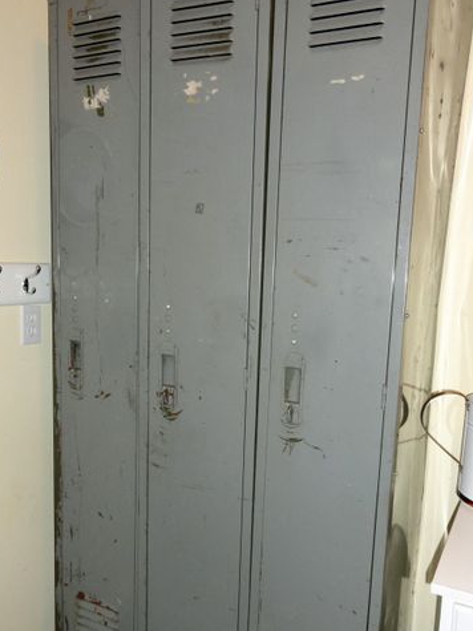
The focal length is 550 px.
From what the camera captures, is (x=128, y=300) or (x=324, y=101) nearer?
(x=324, y=101)

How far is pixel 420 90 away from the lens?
1283 mm

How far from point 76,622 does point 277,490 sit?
92cm

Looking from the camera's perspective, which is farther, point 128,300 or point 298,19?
point 128,300

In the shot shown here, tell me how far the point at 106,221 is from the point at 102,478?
0.81 meters

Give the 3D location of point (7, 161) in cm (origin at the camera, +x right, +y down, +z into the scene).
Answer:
(-74, -50, 182)

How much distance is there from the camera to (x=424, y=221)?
1.44 metres

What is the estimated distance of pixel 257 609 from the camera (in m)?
1.53

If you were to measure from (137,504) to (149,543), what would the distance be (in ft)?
0.42

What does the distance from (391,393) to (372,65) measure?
79 centimetres

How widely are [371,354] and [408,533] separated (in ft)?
2.26

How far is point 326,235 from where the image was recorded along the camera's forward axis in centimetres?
140

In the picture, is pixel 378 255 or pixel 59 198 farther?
pixel 59 198

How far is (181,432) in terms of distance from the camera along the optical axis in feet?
5.23

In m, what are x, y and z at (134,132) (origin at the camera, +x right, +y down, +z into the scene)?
(-0.29, -0.53, 1.62)

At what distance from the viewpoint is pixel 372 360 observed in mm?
1361

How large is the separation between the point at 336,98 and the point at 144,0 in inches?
25.1

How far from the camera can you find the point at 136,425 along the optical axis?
1.67 metres

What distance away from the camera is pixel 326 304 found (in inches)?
55.2

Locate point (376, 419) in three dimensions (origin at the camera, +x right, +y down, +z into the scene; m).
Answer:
(0.35, 0.26, 1.37)

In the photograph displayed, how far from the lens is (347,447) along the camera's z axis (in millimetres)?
1402
